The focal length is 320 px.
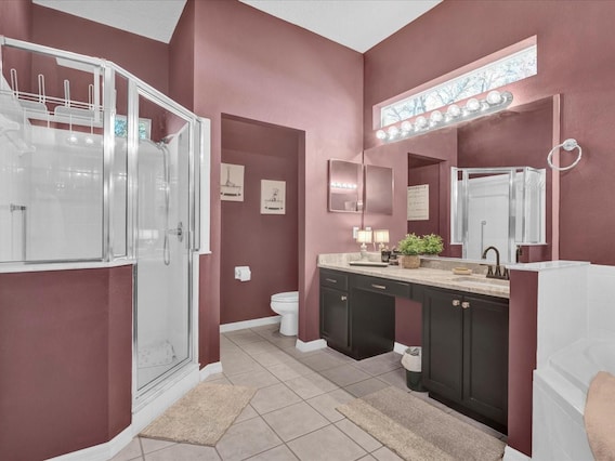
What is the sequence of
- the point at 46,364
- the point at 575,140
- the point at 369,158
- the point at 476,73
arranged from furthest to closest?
the point at 369,158 > the point at 476,73 > the point at 575,140 > the point at 46,364

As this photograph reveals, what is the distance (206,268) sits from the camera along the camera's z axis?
108 inches

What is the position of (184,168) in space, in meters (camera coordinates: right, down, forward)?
(-1.01, -0.51, 2.72)

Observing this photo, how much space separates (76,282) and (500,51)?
3243 mm

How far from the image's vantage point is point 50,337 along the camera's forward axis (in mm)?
1699

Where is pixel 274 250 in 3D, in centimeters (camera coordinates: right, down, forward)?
(-43, 26, 429)

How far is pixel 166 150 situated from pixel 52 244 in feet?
3.62

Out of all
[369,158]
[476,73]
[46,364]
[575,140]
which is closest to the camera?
[46,364]

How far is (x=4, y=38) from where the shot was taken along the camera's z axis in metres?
1.68

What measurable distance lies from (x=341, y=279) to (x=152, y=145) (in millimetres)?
2000

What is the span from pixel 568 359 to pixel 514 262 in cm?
81

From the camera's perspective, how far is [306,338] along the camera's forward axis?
3329 millimetres

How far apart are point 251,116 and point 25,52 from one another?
158 centimetres

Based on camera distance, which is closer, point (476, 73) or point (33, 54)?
point (33, 54)

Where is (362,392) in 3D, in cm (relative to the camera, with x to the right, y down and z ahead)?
(41, 122, 242)

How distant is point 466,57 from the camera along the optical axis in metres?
2.70

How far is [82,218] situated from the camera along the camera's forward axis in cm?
215

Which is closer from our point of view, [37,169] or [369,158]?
[37,169]

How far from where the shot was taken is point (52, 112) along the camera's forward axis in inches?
95.0

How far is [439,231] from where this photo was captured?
113 inches

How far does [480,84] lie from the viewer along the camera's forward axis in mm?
2660

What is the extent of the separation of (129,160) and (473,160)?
2496mm

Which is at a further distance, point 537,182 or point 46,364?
point 537,182
